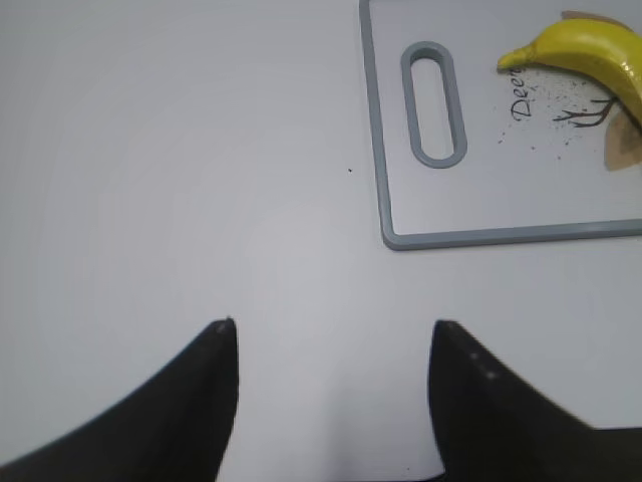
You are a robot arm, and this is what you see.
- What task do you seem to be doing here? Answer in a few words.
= Probably picking up or placing the banana
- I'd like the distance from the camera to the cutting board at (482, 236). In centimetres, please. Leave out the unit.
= 33.5
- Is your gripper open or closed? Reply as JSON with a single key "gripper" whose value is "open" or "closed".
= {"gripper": "open"}
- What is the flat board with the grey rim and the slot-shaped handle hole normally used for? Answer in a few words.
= Cutting food on
